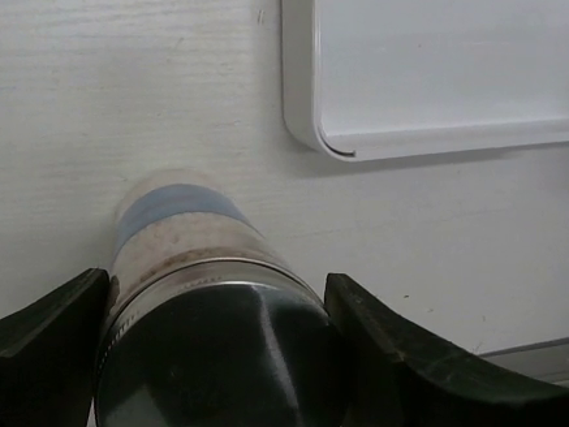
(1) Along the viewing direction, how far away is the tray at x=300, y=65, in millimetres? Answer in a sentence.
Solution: The tray at x=300, y=65 appears at a camera distance of 222 mm.
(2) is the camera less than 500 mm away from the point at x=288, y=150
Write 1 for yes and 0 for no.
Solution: 1
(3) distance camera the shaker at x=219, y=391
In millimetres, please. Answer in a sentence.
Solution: The distance from the camera to the shaker at x=219, y=391 is 106 mm.
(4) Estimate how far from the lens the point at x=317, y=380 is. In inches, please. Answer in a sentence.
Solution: Relative to the camera, the point at x=317, y=380 sits at a depth of 4.4 in.
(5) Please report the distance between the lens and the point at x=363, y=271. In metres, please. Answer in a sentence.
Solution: The point at x=363, y=271 lies at roughly 0.289 m from the camera.
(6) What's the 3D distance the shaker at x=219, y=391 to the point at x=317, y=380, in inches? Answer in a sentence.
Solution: The distance of the shaker at x=219, y=391 from the point at x=317, y=380 is about 0.9 in.
